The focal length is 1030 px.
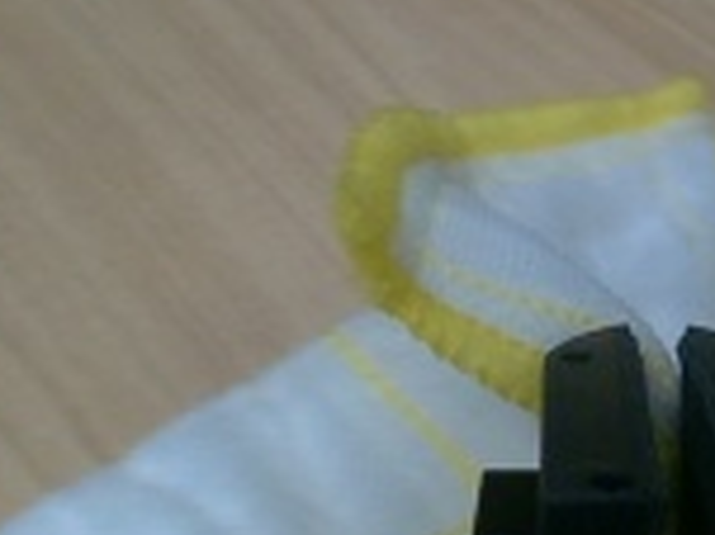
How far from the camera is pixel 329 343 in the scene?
168 mm

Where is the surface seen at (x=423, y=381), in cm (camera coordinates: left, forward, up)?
(-1.1, 16.1, -1.8)

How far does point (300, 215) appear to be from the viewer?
0.196 meters

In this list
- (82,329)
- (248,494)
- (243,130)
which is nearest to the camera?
(248,494)

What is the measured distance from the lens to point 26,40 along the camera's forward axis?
22.9 centimetres

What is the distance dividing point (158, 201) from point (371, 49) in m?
0.056

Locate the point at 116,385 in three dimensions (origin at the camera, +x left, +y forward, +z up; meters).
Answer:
(0.038, 0.176, -0.020)

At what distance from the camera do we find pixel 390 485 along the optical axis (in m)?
0.149

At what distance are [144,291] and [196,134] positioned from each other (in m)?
0.038

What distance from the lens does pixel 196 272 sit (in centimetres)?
18.9

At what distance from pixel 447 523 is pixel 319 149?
87 millimetres

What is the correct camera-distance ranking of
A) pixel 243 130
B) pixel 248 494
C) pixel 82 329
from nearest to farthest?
pixel 248 494
pixel 82 329
pixel 243 130

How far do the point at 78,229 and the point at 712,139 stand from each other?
0.393 feet

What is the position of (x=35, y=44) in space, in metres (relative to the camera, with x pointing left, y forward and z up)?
(0.063, 0.229, 0.044)

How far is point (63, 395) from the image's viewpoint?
17.5 centimetres

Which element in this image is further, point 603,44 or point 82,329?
point 603,44

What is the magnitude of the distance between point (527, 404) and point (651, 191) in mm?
52

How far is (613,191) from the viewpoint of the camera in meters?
0.181

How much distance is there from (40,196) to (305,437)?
0.078 meters

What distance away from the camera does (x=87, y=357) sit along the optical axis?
0.590 feet

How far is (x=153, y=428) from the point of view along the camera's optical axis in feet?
0.558
